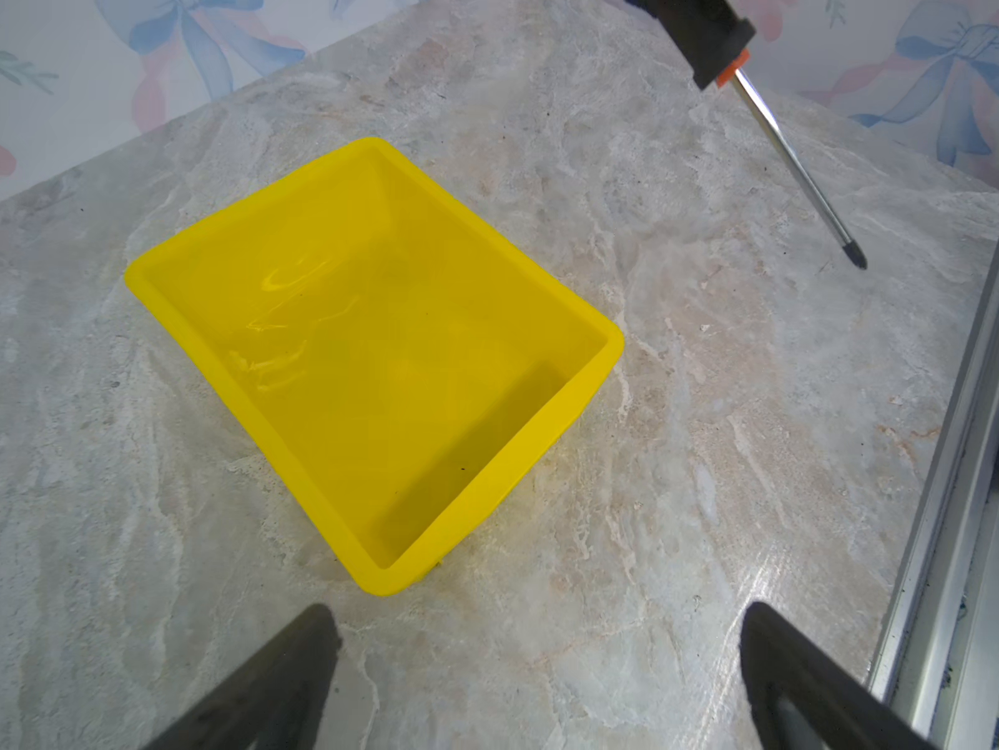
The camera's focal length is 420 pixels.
In order to align with the bin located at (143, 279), should the arm translate left or right?
Left, as far as I can tell.
Along the line the hand is pointing, how far ahead of the fingertips does the bin lie?
Approx. 17.8 centimeters.
